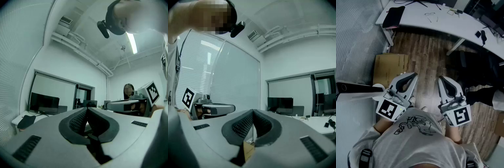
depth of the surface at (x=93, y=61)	2.11 meters
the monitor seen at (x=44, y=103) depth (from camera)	0.94 meters
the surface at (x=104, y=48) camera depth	2.09 meters
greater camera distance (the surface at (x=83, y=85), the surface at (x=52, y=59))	the surface at (x=83, y=85)
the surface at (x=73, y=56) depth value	1.87 meters
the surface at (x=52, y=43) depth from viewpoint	1.37 meters
